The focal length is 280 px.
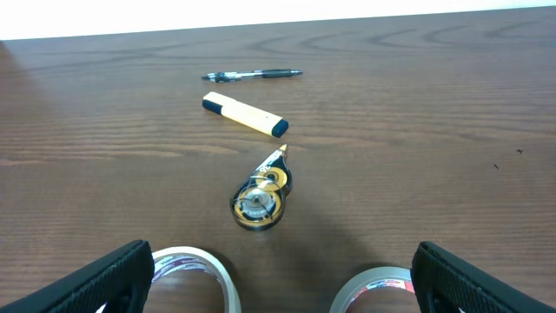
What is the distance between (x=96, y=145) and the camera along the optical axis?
326 mm

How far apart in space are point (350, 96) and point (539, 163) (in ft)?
0.667

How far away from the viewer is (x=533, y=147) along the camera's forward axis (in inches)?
11.28

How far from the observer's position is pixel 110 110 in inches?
14.61

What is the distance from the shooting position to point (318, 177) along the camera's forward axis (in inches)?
10.83

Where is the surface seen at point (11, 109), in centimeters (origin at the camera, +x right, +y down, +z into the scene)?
(-37.3, -6.6, 38.8)

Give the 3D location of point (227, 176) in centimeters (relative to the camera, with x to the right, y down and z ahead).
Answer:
(-5.3, 1.9, 28.2)

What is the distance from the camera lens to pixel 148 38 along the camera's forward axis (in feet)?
1.730

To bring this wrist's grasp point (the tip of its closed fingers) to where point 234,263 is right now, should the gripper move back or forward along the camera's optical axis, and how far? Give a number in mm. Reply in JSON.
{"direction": "forward", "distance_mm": 125}

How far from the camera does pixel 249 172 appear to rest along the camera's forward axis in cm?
28.4

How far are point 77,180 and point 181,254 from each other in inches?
6.59

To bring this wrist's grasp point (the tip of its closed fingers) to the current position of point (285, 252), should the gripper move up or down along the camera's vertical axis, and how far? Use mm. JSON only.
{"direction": "down", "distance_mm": 42}

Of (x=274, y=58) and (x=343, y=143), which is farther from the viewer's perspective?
(x=274, y=58)

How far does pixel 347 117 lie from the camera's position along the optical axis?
1.097ft

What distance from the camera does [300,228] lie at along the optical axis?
239 mm

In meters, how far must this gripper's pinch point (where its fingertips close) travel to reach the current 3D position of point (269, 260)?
0.134

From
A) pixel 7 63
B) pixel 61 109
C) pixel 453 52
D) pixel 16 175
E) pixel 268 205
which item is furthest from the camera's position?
pixel 7 63

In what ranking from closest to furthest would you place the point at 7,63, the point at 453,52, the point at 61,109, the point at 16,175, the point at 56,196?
the point at 56,196, the point at 16,175, the point at 61,109, the point at 453,52, the point at 7,63

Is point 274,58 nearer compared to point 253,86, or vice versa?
point 253,86

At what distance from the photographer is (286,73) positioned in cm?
40.0

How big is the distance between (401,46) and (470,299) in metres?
0.463

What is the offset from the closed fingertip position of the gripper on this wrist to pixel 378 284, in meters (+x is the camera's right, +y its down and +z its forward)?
(0.071, 0.058, 0.107)

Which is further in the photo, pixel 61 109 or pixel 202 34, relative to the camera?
pixel 202 34

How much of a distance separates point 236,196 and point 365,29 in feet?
1.325

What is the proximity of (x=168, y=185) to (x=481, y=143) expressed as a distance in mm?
325

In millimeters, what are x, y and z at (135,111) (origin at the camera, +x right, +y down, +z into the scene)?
(-189, -59, 366)

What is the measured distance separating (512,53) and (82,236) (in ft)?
1.944
